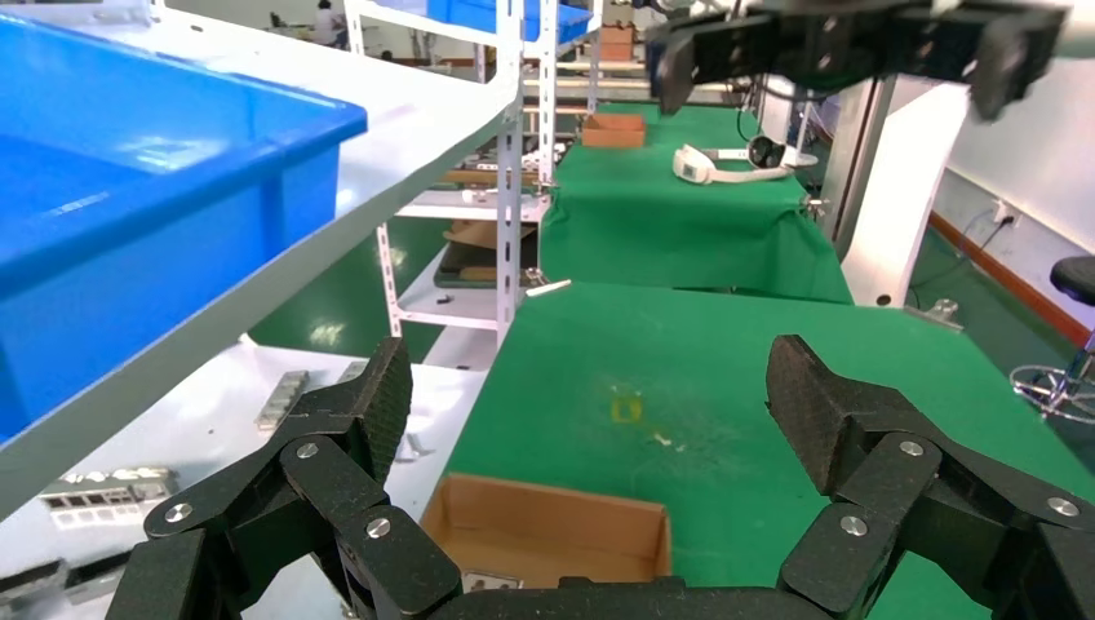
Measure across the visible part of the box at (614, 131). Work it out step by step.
Actual size ≈ 17.8 cm
Endpoints: (583, 131), (644, 131)
Size in pixels = 644 - 583 = 61 px
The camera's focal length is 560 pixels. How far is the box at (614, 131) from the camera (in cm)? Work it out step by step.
Distance = focal length * actual size / size in pixels = 560 * 17.8 / 61 = 163.4 cm
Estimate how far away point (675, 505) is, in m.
0.488
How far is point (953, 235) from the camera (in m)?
3.024
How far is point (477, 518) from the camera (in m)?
0.450
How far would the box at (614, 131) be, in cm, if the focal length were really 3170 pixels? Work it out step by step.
Distance = focal length * actual size / size in pixels = 3170 * 17.8 / 61 = 925.0 cm
